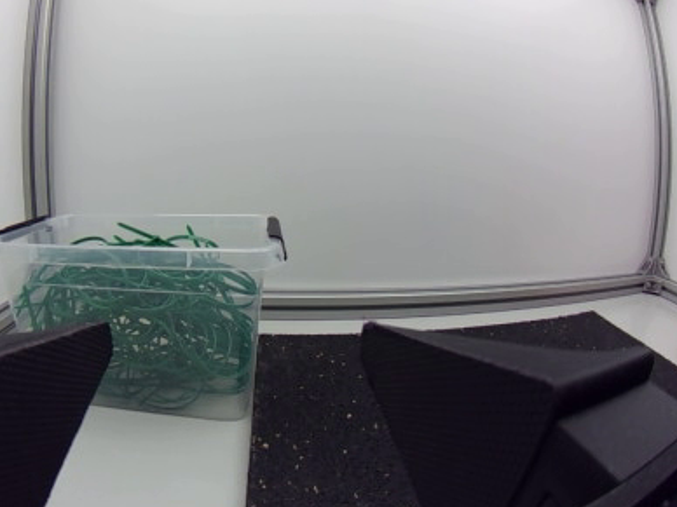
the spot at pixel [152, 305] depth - 298 millimeters.
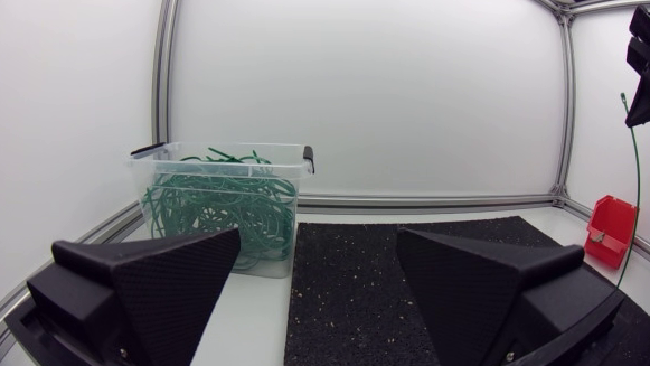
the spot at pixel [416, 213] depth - 627 millimeters.
